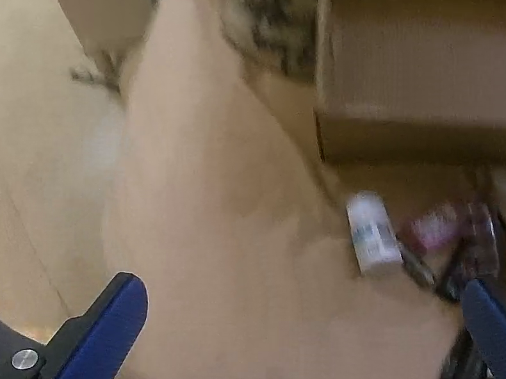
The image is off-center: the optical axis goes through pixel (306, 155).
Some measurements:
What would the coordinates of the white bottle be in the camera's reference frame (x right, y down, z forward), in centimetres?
(3.8, 4.1, 22.3)

